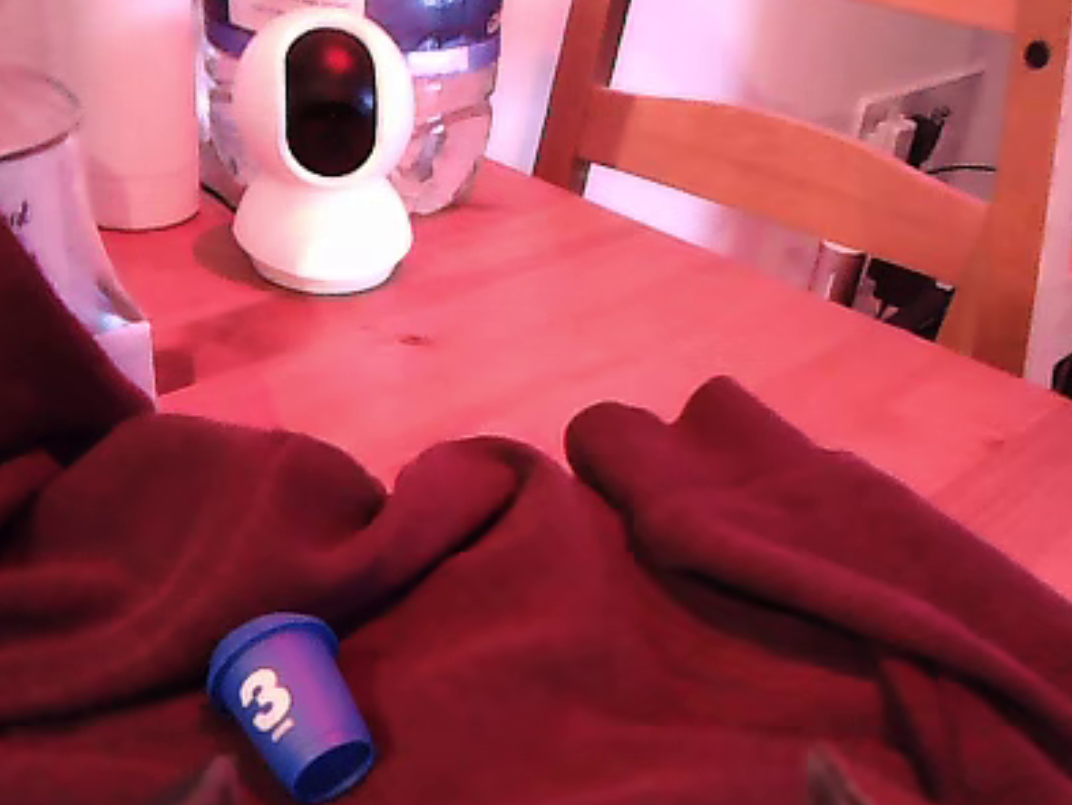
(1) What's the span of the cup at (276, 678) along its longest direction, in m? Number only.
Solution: 0.051
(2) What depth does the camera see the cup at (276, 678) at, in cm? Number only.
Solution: 31.1
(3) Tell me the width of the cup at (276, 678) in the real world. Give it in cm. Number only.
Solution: 2.7
